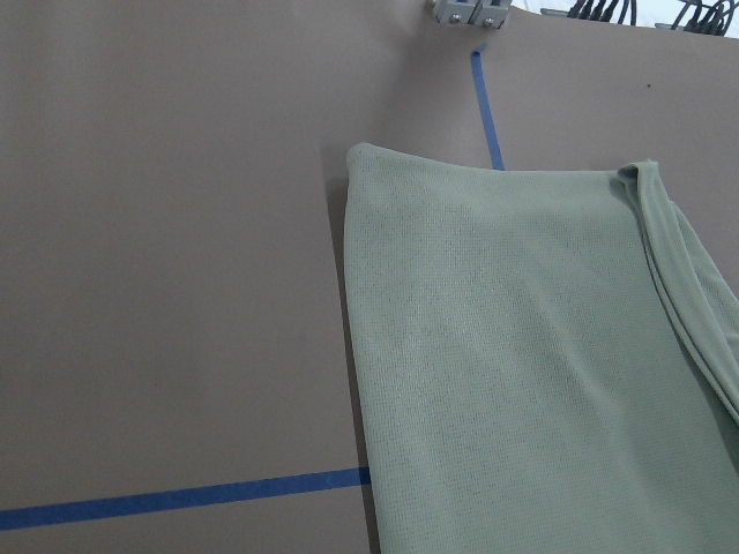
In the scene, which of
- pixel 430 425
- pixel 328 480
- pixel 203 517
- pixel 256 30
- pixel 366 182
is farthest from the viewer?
pixel 256 30

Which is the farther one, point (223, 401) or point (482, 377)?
point (482, 377)

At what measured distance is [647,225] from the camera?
0.457 metres

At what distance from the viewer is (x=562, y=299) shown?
1.343 feet

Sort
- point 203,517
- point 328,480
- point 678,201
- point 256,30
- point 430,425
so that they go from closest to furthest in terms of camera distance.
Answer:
point 203,517 < point 328,480 < point 430,425 < point 256,30 < point 678,201

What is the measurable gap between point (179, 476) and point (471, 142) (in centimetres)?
32.9

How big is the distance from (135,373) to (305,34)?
30.3 cm

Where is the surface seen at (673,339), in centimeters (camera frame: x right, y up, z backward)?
(23.6, -4.7, -41.8)

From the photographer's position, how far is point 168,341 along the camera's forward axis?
0.332 meters

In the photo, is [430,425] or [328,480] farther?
[430,425]

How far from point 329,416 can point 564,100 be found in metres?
0.355

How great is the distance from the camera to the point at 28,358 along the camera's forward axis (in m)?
0.310

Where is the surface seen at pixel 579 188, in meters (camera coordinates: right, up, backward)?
(0.177, 0.078, -0.455)

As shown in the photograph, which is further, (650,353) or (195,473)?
(650,353)

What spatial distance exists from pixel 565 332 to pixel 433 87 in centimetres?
23.1

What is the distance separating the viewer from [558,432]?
1.206 feet

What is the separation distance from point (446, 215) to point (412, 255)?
0.047m

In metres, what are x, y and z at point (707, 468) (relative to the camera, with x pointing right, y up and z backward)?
(0.241, -0.134, -0.381)

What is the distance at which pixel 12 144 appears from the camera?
1.161 feet

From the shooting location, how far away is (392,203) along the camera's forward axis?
406 millimetres

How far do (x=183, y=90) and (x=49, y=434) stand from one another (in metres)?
0.252

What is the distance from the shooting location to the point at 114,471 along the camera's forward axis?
0.300 m

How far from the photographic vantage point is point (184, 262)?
352 mm
